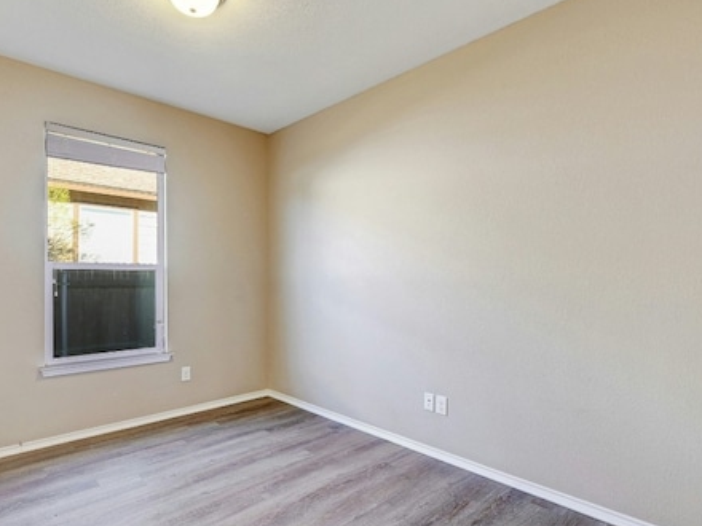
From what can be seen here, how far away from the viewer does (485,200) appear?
2.48 metres

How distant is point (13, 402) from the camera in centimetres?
250

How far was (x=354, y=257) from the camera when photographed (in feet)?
10.5

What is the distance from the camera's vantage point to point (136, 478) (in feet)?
7.31

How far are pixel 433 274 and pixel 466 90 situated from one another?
116cm

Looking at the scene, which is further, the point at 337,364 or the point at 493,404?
the point at 337,364

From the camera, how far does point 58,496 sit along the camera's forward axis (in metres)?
2.01

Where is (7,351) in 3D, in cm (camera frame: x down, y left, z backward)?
(59, 227, -249)

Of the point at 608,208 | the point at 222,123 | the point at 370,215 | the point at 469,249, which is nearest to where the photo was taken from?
the point at 608,208

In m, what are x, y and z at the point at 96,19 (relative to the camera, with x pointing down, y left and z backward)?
(-1.34, 1.41, -2.20)

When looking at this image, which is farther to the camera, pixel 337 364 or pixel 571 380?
pixel 337 364

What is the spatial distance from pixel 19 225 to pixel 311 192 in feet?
7.07

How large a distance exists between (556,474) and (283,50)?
292 cm

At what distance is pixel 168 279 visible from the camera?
10.8ft

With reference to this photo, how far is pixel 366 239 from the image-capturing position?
3135mm

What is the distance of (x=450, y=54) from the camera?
2676 millimetres

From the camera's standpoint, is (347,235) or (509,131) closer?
(509,131)

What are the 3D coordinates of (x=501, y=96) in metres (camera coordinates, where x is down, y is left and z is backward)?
(-0.95, -0.86, -2.44)

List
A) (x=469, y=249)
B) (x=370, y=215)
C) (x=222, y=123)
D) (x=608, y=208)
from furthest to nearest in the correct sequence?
(x=222, y=123) → (x=370, y=215) → (x=469, y=249) → (x=608, y=208)

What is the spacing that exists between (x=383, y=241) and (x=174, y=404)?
7.30 ft

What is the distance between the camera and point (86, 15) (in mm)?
2157

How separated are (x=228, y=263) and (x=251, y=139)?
124 cm

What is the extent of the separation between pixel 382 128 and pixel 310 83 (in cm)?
63
